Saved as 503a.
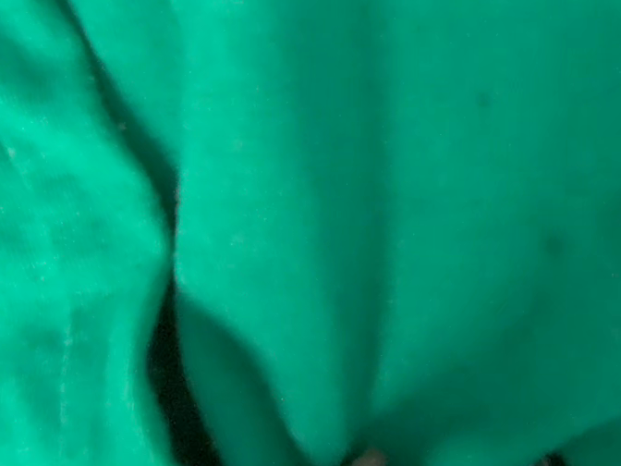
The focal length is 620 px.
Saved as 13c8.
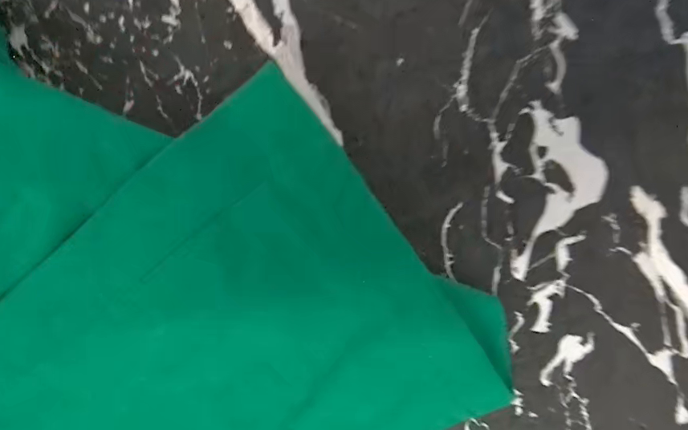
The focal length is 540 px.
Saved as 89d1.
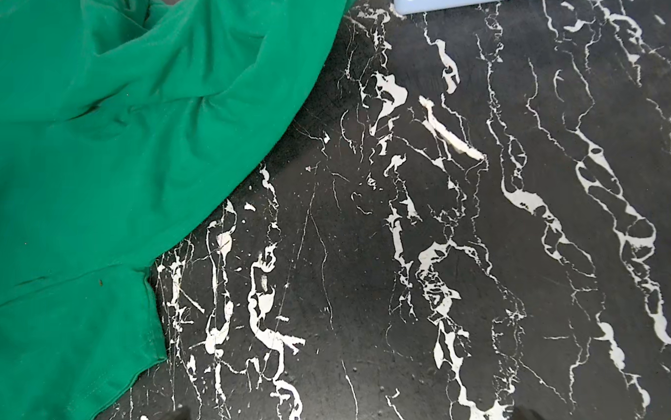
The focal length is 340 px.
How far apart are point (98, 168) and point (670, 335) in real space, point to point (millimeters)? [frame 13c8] 203
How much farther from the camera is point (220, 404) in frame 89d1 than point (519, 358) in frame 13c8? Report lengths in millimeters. 65
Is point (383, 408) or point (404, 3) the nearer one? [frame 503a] point (404, 3)
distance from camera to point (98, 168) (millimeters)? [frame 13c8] 174
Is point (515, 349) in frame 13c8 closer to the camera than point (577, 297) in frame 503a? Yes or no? No.
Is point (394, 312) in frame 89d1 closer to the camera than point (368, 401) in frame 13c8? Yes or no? No.
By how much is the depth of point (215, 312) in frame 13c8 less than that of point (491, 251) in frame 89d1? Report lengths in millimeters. 71
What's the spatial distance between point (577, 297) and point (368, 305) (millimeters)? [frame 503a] 29
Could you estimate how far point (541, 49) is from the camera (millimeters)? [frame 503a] 72
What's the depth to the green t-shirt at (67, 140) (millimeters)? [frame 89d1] 351
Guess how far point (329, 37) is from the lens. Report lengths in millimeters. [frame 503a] 76
